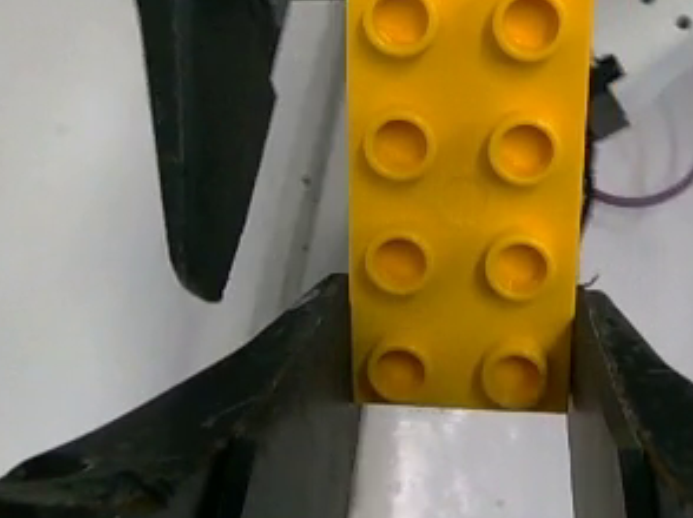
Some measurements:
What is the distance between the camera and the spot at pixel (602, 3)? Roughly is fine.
Measured from the camera, the spot at pixel (602, 3) is 44 cm away.
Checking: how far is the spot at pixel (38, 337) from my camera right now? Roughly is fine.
The distance between the lens and the spot at pixel (38, 337) is 45 cm.
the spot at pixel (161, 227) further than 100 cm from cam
no
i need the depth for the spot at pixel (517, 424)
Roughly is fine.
The distance between the camera and the spot at pixel (517, 424) comes out to 51 cm.
